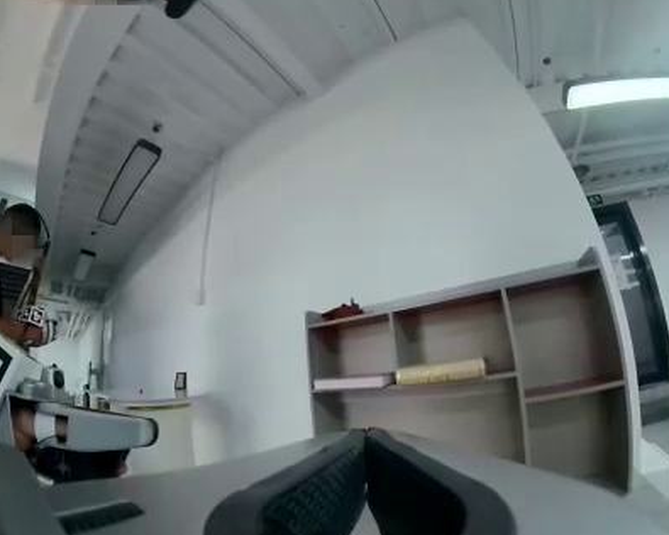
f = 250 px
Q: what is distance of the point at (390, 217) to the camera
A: About 950 mm.
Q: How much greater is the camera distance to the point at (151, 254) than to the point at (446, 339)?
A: About 1770 mm.
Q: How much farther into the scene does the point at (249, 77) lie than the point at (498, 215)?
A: About 825 mm.
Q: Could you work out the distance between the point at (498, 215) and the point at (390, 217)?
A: About 385 mm.
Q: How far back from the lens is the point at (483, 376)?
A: About 494 mm.
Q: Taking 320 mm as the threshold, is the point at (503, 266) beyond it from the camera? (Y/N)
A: Y.
